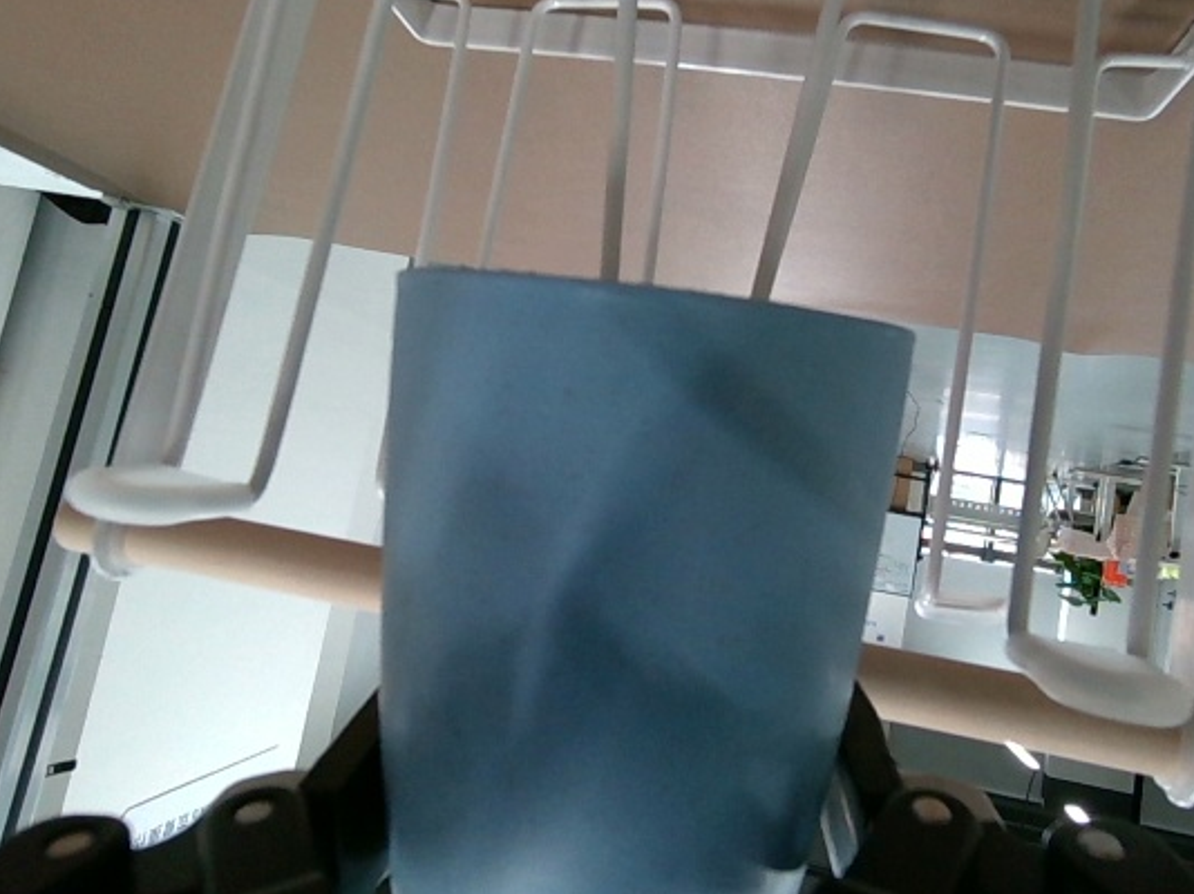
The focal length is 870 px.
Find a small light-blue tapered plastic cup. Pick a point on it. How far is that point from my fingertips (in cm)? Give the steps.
Where the fingertips would meet: pixel (623, 705), depth ≈ 16.4 cm
Small light-blue tapered plastic cup: pixel (638, 474), depth ≈ 10.3 cm
Ahead = object depth - fingertip depth = 10.3 - 16.4 = -6.1 cm
Right of the fingertips ≈ 0.6 cm
Down from the fingertips ≈ -5.1 cm
Total distance = sqrt(ahead^2 + right^2 + down^2) = sqrt((-6.1)^2 + 0.6^2 + (-5.1)^2) = 8.0 cm
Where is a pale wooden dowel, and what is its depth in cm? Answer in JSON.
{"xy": [917, 691], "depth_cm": 16.3}
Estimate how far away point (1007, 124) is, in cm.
28.5
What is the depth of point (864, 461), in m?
0.113
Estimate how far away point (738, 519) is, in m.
0.105
